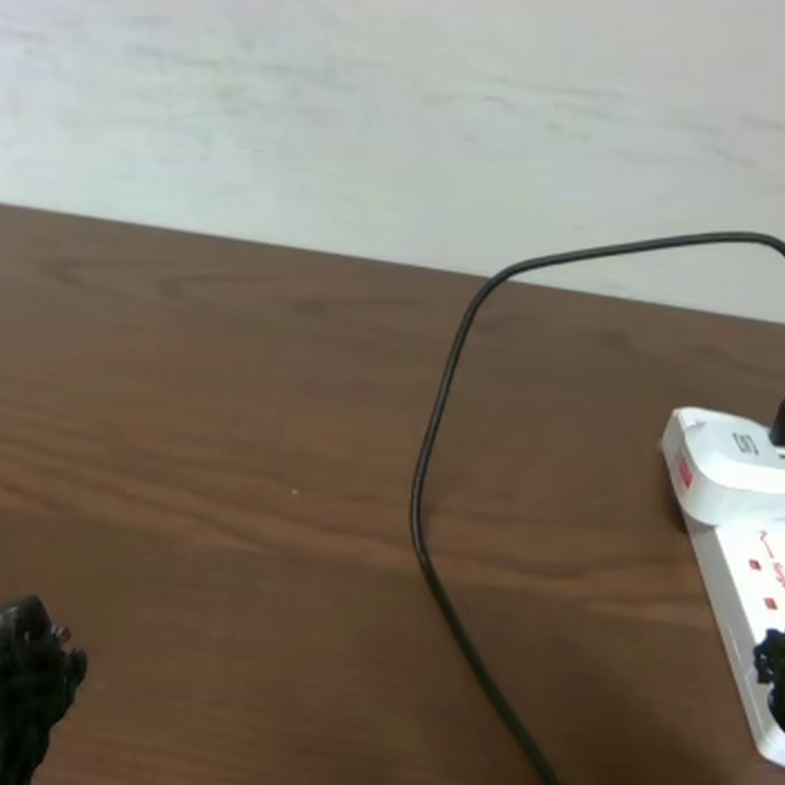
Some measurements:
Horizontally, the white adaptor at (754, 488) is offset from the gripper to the right.
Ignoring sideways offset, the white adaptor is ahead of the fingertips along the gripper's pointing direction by 21.7cm.
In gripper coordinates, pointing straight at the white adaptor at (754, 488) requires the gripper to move down.
